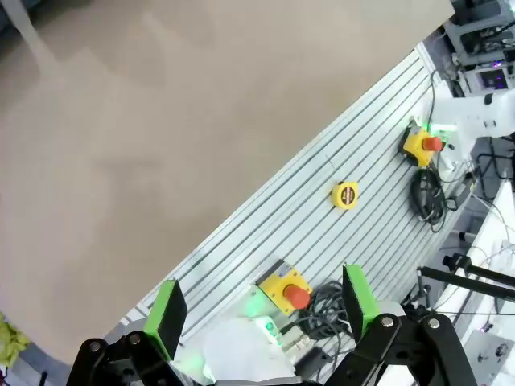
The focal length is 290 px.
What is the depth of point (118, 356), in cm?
9.1
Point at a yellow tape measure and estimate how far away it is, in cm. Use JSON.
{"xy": [345, 195], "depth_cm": 61.4}
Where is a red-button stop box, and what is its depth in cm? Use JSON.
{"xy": [286, 291], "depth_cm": 52.5}
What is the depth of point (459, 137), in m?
0.663
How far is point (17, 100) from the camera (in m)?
0.261
